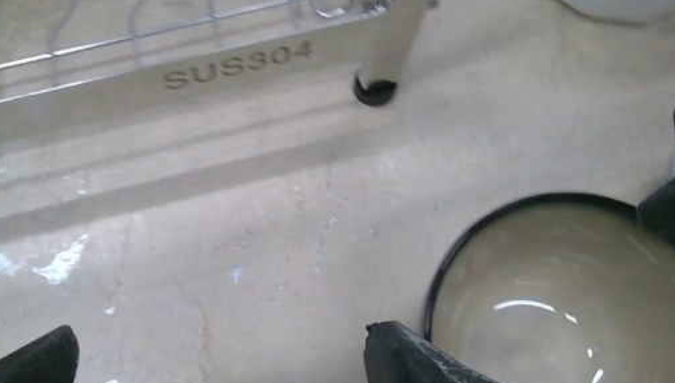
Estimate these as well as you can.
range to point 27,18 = 12.3 inches
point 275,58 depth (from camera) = 9.8 inches
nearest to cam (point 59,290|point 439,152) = point 59,290
